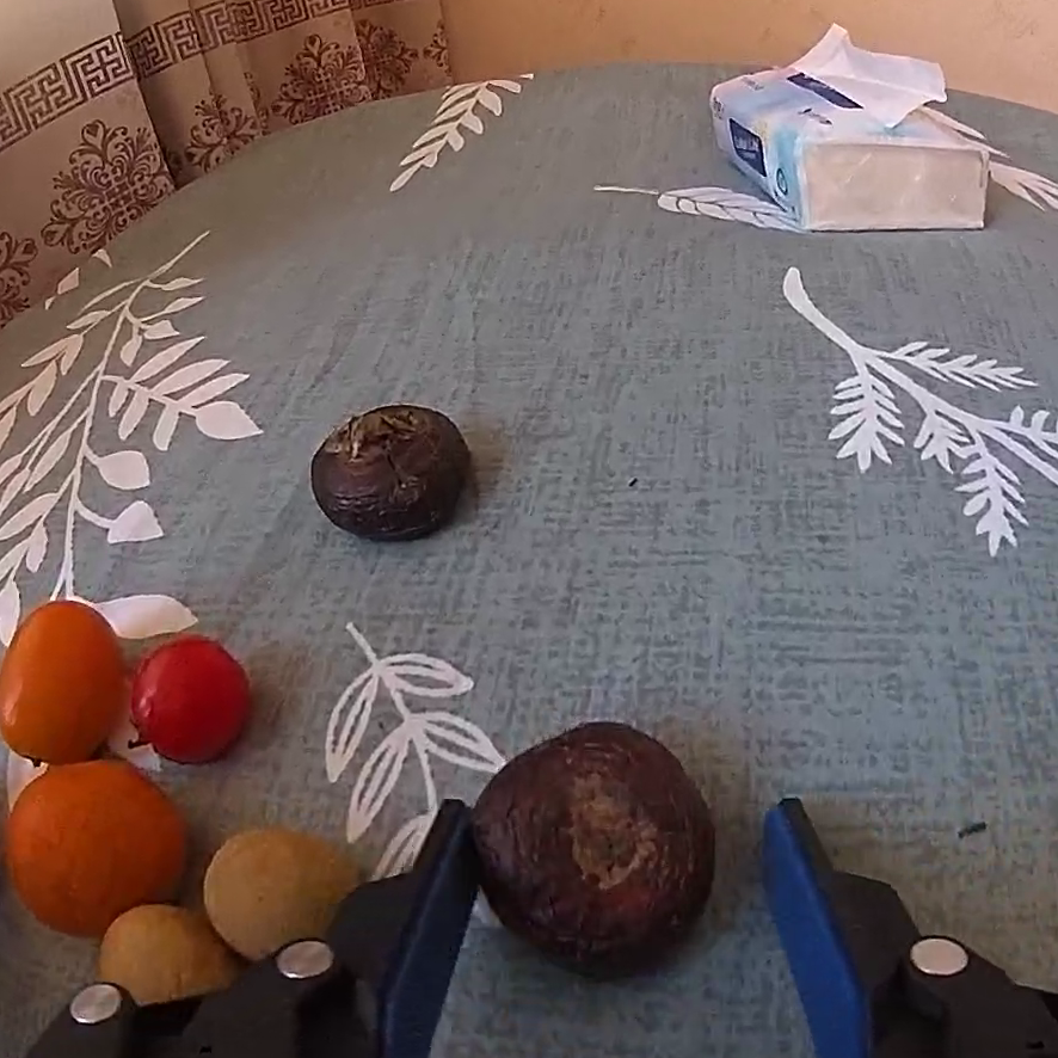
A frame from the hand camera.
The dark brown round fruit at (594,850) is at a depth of 0.107 meters.
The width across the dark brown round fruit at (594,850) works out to 0.038 meters.
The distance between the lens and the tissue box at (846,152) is 0.233 meters.
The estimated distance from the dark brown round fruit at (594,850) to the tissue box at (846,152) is 0.273 meters.
